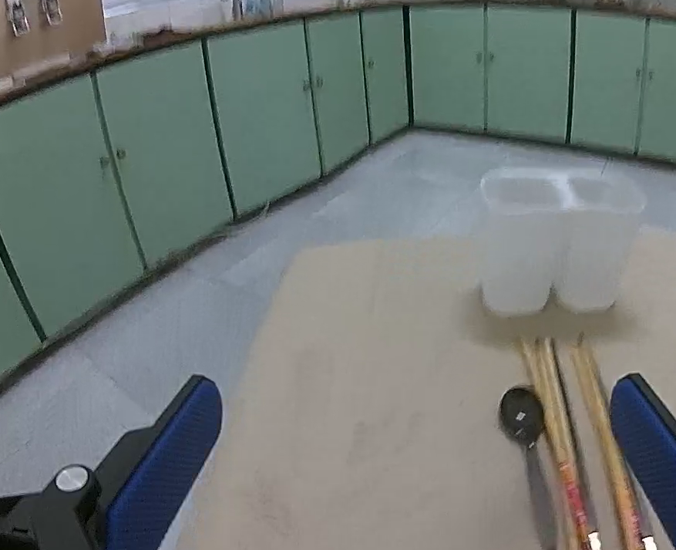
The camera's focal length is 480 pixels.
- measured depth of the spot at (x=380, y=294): 50 centimeters
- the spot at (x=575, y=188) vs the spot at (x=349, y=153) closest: The spot at (x=575, y=188)
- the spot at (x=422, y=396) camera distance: 37 centimeters
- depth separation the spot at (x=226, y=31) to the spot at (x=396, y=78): 92 centimeters
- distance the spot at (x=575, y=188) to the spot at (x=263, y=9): 224 centimeters
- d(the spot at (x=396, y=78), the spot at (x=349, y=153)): 57 centimeters
